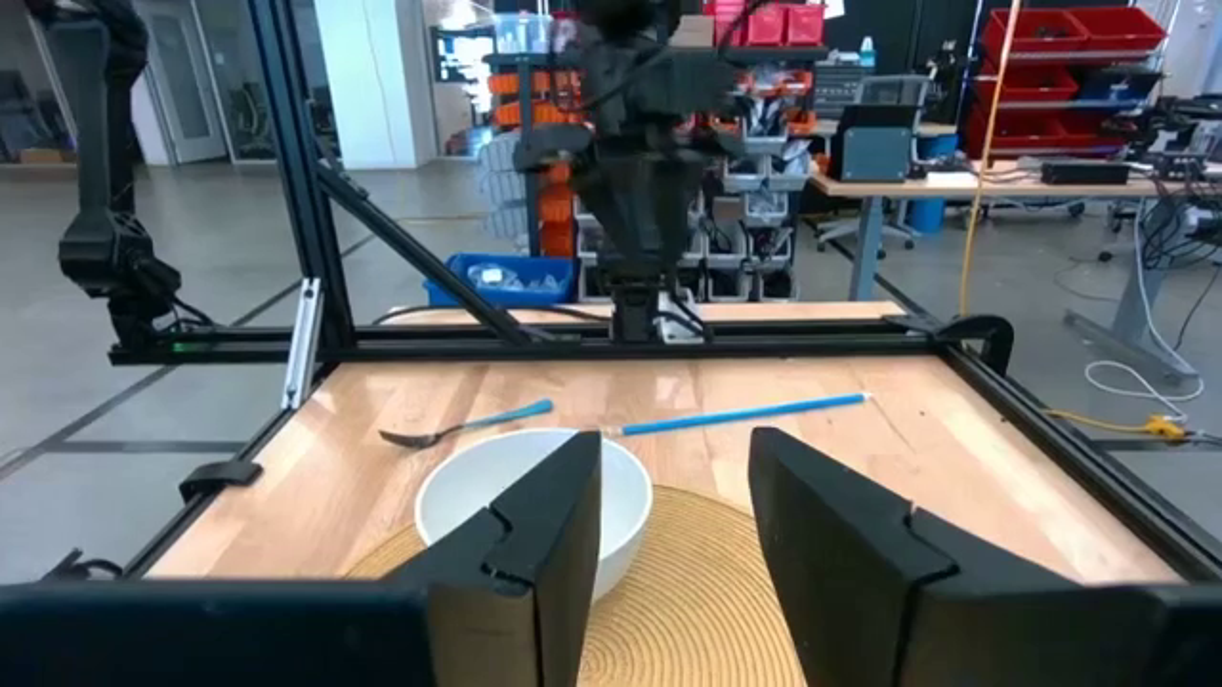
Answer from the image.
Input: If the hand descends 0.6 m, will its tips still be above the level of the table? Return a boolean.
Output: false
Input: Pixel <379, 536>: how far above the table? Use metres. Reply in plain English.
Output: It's 0.000 m up.
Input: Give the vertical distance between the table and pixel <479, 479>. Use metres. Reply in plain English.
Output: It's 0.051 m up.
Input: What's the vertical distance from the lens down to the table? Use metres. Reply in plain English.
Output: It's 0.332 m up.
